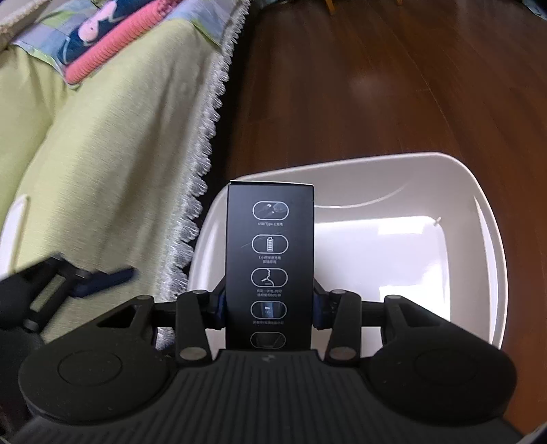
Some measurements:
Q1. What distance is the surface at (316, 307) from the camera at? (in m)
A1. It's roughly 0.105m from the lens.

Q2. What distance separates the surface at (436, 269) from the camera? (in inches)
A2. Around 10.3in.

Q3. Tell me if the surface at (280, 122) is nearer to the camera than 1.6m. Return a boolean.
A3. True

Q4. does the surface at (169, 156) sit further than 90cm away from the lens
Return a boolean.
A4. False

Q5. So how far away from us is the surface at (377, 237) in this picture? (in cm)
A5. Around 30.7cm.

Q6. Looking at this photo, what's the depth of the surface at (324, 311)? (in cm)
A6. 9.9cm, roughly.

